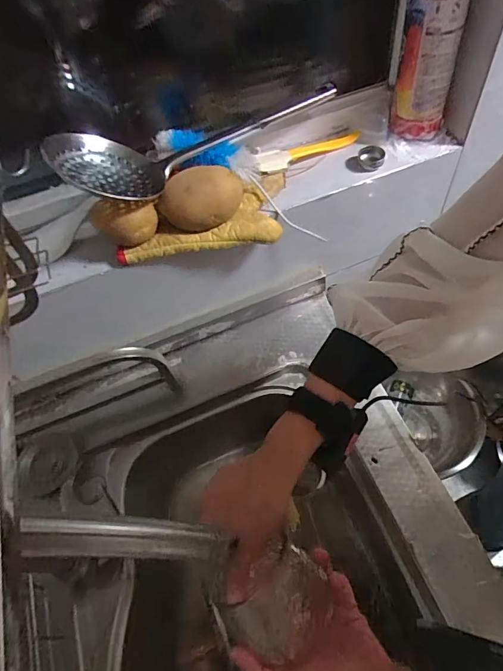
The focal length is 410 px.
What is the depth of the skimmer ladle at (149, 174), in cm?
53.2
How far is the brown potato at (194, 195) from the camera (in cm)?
52.1
